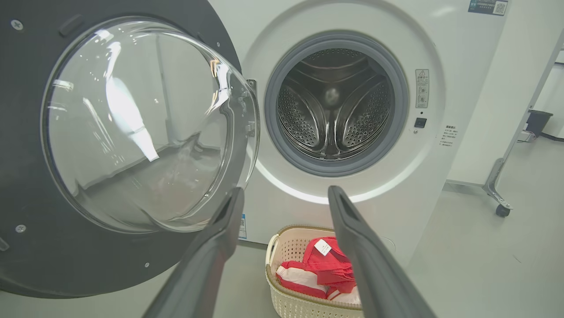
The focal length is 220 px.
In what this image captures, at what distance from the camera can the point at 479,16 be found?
1.183 ft

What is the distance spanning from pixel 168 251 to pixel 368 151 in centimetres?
46.3

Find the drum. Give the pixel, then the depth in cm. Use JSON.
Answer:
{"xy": [335, 105], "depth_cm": 77.8}

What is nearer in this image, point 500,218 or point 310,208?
point 310,208

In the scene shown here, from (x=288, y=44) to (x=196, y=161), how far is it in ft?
1.031

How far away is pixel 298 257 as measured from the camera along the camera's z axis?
2.112 ft

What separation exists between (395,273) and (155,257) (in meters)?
0.364

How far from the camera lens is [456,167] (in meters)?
1.071

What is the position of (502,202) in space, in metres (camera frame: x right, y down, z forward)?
(1.037, 0.154, 0.971)

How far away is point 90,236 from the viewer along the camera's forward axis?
9.14 inches

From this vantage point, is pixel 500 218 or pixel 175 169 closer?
pixel 175 169

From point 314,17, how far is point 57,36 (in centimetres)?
40.0

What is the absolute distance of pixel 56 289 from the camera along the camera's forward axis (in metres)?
0.211

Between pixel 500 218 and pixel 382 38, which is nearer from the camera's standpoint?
pixel 382 38

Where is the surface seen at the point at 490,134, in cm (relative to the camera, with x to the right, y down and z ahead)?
(97.9, -17.0, 97.6)

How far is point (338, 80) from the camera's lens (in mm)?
727

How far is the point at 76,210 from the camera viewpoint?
214 millimetres

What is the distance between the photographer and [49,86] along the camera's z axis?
0.570 ft
